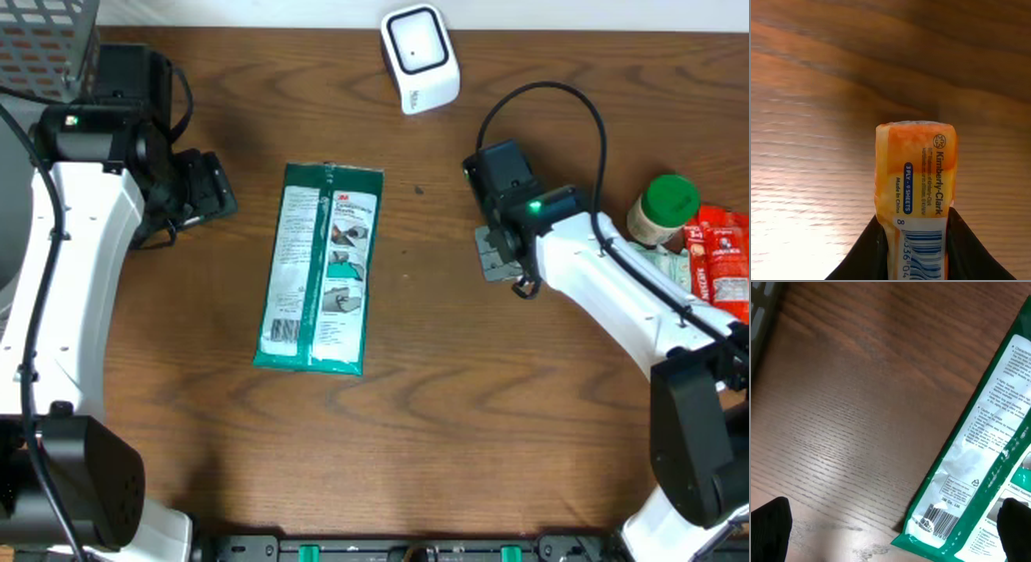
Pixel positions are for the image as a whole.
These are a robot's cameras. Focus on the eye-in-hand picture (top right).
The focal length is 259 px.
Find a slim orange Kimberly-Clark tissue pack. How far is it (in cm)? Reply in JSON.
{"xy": [916, 174], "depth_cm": 7.6}
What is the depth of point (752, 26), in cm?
12.6
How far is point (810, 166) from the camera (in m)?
0.14
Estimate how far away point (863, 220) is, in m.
0.15
